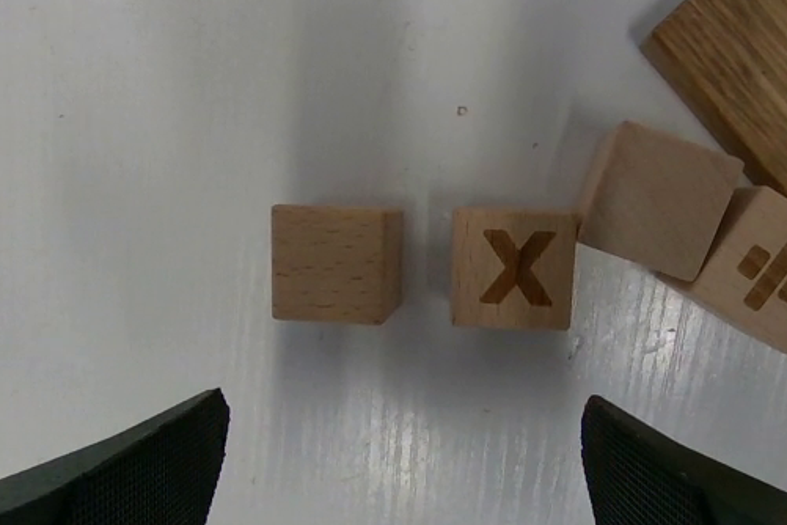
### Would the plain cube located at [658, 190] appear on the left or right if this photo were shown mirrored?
left

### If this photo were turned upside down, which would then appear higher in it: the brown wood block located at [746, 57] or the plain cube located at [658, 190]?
the plain cube

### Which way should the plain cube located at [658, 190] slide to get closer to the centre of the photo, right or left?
left

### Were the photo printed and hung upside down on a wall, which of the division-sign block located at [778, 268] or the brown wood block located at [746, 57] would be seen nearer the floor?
the brown wood block

